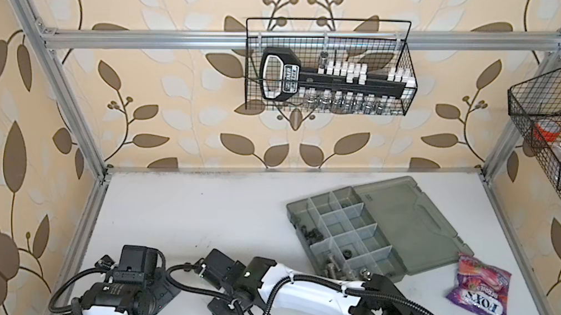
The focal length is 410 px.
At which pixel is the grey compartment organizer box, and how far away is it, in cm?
(392, 223), 109.8 cm
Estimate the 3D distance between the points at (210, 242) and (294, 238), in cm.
21.9
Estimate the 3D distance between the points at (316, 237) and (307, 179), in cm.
22.8
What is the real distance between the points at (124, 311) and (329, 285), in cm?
29.4
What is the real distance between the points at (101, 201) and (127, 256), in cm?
58.3
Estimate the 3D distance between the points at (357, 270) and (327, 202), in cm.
22.6
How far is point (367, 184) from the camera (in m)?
1.158
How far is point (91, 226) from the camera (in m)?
1.126
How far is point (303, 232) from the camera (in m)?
1.056
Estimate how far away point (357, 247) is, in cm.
104.4
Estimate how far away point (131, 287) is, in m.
0.597
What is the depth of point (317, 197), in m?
1.106
